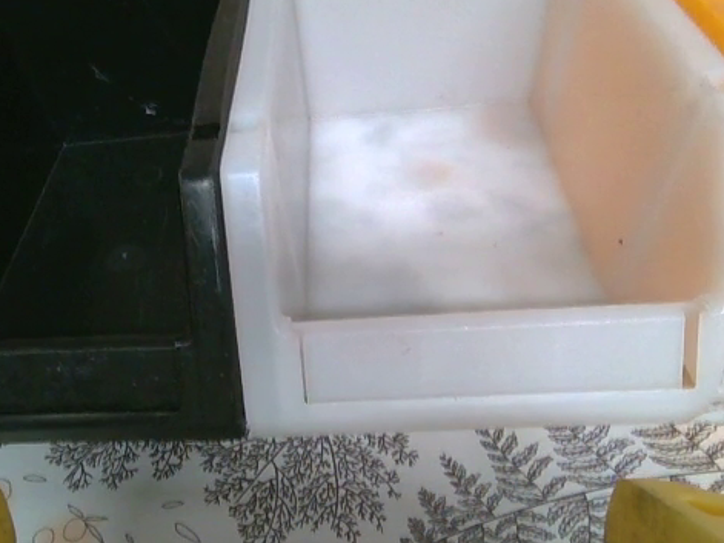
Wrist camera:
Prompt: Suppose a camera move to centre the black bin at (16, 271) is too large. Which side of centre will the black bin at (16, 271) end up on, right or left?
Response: right

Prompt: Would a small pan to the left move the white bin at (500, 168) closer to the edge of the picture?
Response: yes

